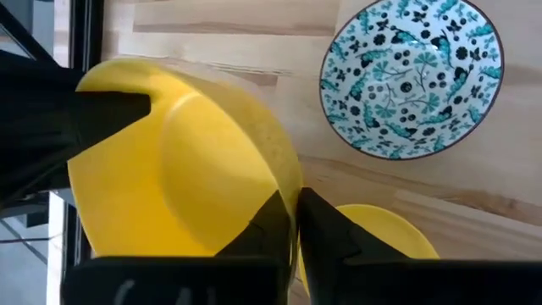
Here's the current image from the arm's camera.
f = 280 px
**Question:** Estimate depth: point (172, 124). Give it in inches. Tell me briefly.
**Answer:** Seen from the camera, point (172, 124) lies at a depth of 5.8 inches.

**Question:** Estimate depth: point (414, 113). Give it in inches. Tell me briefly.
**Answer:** Seen from the camera, point (414, 113) lies at a depth of 9.1 inches.

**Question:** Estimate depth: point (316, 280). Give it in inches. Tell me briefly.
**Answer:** Seen from the camera, point (316, 280) lies at a depth of 3.1 inches.

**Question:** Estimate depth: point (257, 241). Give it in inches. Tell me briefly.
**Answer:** Seen from the camera, point (257, 241) lies at a depth of 2.5 inches.

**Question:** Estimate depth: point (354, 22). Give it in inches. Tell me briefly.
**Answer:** Seen from the camera, point (354, 22) lies at a depth of 8.5 inches.

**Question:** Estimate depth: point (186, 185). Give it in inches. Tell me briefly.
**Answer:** Seen from the camera, point (186, 185) lies at a depth of 6.0 inches.

